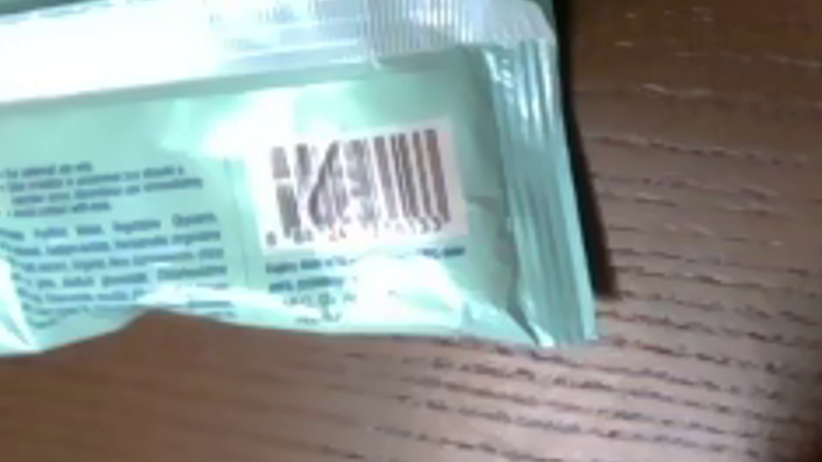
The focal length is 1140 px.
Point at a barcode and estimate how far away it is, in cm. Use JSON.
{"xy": [355, 190], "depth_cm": 15.3}
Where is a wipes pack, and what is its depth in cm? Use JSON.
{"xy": [260, 145], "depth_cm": 15.3}
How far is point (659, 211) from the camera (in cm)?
16.0
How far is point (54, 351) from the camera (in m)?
0.196
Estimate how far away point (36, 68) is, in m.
0.154
